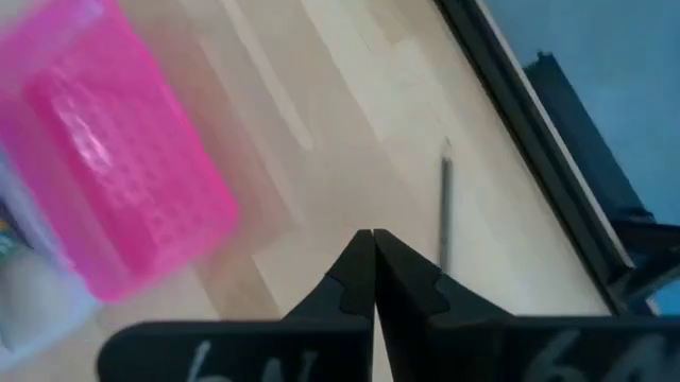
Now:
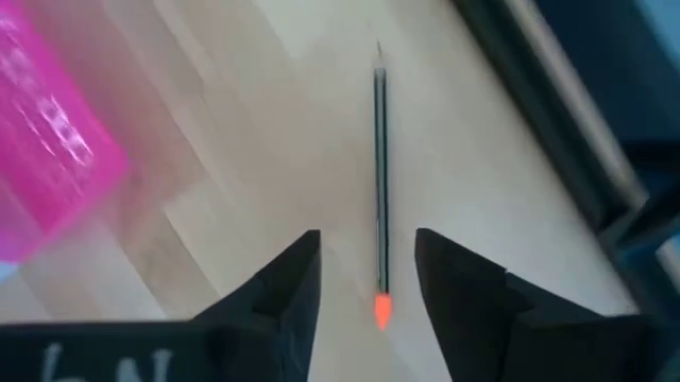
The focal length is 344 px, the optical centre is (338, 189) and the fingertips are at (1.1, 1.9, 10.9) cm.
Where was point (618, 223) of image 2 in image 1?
[620, 280]
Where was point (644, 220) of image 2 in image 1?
[637, 279]
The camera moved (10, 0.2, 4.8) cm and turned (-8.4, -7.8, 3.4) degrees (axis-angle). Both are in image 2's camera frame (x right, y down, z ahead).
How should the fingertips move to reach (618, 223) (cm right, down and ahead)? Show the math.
Same point in image 1: (620, 280)
Lens distortion: small
Corrected for the turn = (620, 280) rotated by (8.4, 7.8, -3.4) degrees = (704, 216)
Shift in x = 704 - 618 = 86 px
Pixels from centre = 704 - 338 = 366 px
Depth = (focal length * move right - pixels from centre * move ahead) / shift = (344 * 10 - 366 * 4.8) / 86 = (3440 - 1756.8) / 86 = 1683.2 / 86 = 19.6 cm
Right of the camera: about 16.3 cm
Down from the camera: about 2.0 cm
From the fingertips = (right, down, depth) - fingertips = (16.3, 2.0, 19.6) - (1.1, 1.9, 10.9) = (15.2, 0.1, 8.7) cm
Would the fingertips close on that exact spot? no
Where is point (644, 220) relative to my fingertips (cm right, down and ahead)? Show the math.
Same point in image 1: (637, 279)
Lens distortion: small
Corrected for the turn = (637, 279) rotated by (8.4, 7.8, -3.4) degrees = (725, 214)
Shift in x = 725 - 644 = 81 px
Pixels from centre = 725 - 338 = 387 px
Depth = (focal length * move right - pixels from centre * move ahead) / shift = (344 * 10 - 387 * 4.8) / 81 = (3440 - 1857.6) / 81 = 1582.4 / 81 = 19.5 cm
Right of the camera: about 17.6 cm
Down from the camera: about 1.8 cm
From the fingertips = (right, down, depth) - fingertips = (17.6, 1.8, 19.5) - (1.1, 1.9, 10.9) = (16.5, -0.1, 8.6) cm
Would the fingertips close on that exact spot? no
